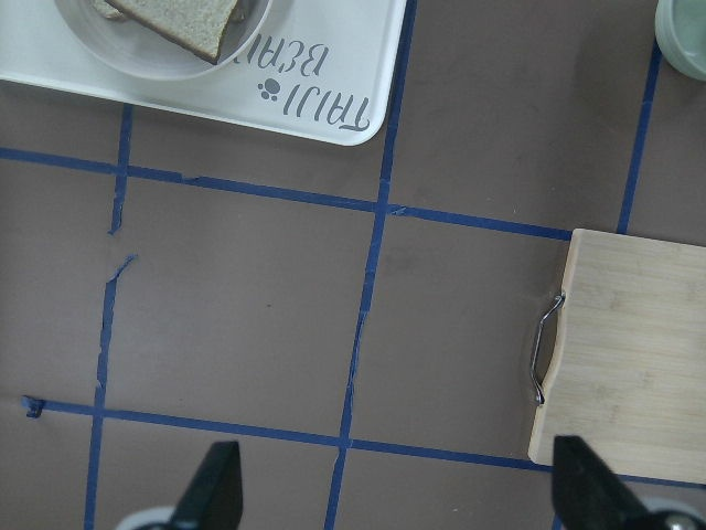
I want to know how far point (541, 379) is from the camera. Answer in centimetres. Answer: 51.3
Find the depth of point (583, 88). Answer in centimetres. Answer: 48.1
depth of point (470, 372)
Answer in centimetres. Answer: 51.2
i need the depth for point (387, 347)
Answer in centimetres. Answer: 50.7
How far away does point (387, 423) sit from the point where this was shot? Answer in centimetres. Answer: 51.7
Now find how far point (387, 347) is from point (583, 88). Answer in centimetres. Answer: 30.8
